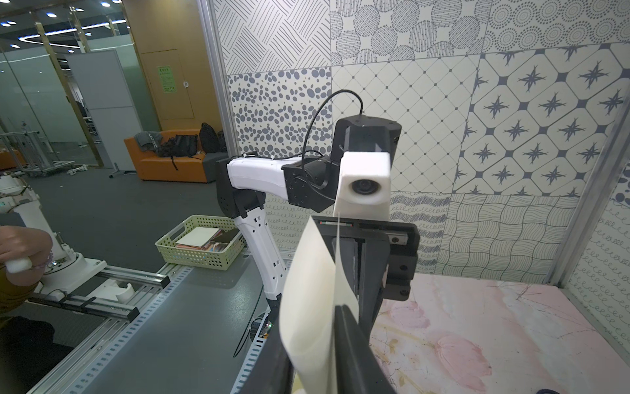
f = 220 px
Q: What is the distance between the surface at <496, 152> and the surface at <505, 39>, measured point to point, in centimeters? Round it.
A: 25
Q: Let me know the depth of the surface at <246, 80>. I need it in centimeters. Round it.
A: 66
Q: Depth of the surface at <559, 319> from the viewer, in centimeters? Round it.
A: 57
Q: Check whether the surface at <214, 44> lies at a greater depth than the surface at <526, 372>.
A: yes
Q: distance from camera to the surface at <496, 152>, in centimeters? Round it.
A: 60
